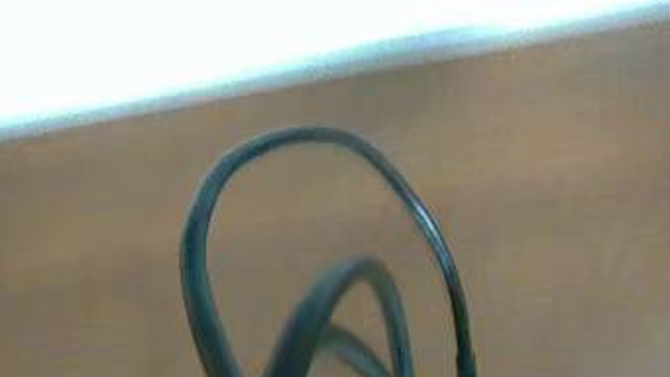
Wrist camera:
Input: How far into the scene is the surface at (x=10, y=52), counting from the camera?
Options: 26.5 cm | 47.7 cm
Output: 47.7 cm
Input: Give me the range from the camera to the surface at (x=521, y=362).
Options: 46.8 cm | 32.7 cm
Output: 46.8 cm
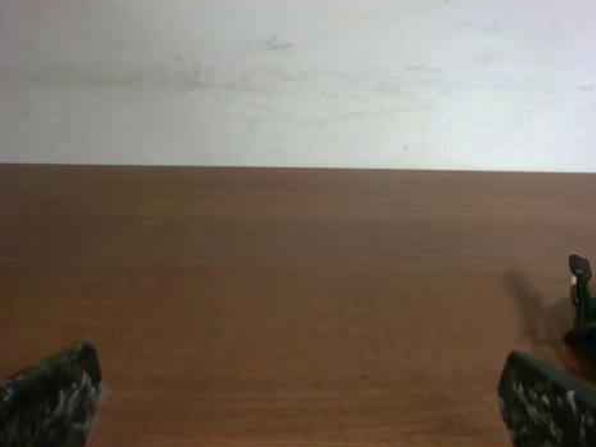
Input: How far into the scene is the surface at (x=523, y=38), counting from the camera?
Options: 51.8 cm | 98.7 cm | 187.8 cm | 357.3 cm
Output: 51.8 cm
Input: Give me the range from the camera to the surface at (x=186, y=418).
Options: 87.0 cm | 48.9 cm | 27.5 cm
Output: 27.5 cm
